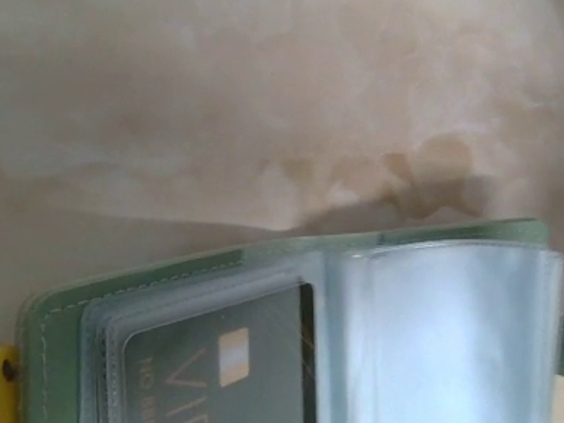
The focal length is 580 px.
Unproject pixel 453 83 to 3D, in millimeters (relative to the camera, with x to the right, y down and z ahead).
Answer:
(58, -43, 187)

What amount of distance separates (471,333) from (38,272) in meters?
0.110

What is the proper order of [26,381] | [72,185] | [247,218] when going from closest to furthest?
[26,381] → [72,185] → [247,218]

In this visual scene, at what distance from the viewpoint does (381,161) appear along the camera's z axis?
0.171 metres

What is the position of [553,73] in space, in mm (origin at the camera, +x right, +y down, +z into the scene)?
(107, -54, 218)

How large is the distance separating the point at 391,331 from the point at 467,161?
72 millimetres

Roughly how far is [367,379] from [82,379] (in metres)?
0.072

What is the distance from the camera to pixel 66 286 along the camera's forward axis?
0.121 metres

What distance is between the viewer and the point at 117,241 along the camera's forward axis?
0.130 metres

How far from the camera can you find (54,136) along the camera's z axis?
122 mm

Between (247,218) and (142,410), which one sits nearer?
(142,410)

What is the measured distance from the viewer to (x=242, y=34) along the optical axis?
14.5 centimetres

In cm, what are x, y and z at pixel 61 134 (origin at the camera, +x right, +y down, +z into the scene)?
(-4.7, -1.6, 12.3)

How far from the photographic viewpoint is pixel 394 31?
6.81 inches

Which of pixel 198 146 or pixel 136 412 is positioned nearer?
pixel 136 412

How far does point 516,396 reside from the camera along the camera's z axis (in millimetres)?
163

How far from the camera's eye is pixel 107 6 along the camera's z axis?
12.7cm

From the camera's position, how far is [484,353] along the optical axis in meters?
0.158

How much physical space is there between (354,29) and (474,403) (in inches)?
4.37

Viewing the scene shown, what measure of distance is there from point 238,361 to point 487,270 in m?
0.073

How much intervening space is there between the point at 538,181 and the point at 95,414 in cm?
17.5

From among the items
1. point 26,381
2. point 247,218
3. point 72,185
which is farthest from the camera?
point 247,218
